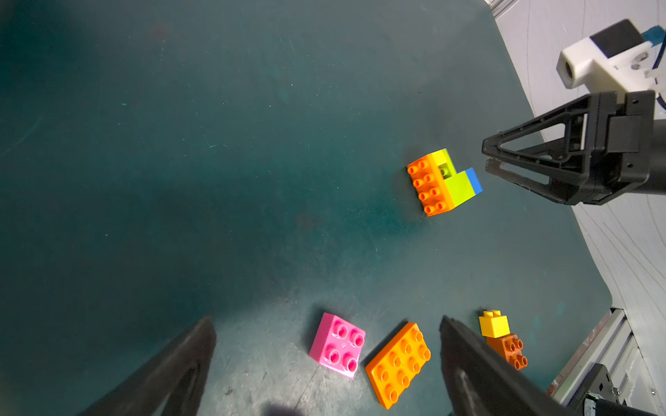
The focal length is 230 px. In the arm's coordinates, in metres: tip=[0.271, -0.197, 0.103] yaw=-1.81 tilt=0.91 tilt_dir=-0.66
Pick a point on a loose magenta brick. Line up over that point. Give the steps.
Loose magenta brick: pixel (339, 345)
Spot straight below the gripper: (272, 314)
Gap right in the image ~ 0.045 m
Gap up in the image ~ -0.021 m
Image right, in the arm's axes = (cos(yaw), sin(yaw)) = (cos(-1.81), sin(-1.81)) = (-0.237, -0.972)
Image up, in the arm's axes = (-sin(yaw), cos(yaw)) = (0.972, -0.237)
Move = gap right * image right + gap up * image up = 0.045 * (-0.237, -0.972) + (-0.021) * (0.972, -0.237) = (-0.031, -0.039) m
New position = tip + move = (0.271, -0.197) + (-0.031, -0.039) = (0.240, -0.236) m
Distance to move = sqrt((-0.031)**2 + (-0.039)**2) = 0.050 m
Already lined up (within 0.02 m)? 0.050 >= 0.02, so no
